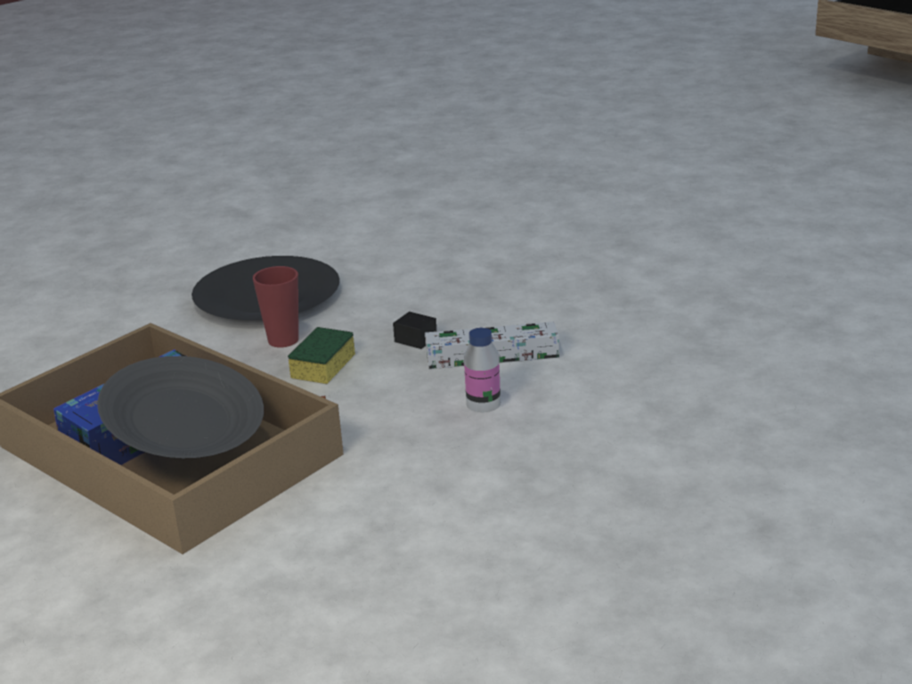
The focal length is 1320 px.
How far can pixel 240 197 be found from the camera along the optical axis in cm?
248.3

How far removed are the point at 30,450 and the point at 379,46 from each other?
6.344ft

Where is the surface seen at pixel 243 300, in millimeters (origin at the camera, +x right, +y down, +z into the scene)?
(-336, -65, 2079)

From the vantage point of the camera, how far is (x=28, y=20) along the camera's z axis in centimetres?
377.9

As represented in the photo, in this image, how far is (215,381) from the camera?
1703 millimetres

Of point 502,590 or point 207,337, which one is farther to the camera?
point 207,337

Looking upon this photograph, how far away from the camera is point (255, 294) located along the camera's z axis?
6.881 ft

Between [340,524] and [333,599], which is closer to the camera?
[333,599]

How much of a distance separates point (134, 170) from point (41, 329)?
0.689 m

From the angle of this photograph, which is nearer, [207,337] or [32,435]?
[32,435]

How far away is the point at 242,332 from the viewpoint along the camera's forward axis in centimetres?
199.1

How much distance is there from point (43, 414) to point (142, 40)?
2.003 meters

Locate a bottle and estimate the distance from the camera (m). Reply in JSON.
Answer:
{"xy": [482, 372], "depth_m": 1.723}

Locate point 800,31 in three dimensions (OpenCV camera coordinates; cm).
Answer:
(86.0, -77.6, 328.8)

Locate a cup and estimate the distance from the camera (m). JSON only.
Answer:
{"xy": [279, 304], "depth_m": 1.901}

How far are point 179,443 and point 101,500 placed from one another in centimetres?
11.5

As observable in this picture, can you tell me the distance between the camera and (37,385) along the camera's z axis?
1742mm

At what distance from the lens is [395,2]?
3760 millimetres

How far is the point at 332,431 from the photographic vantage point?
5.409 ft
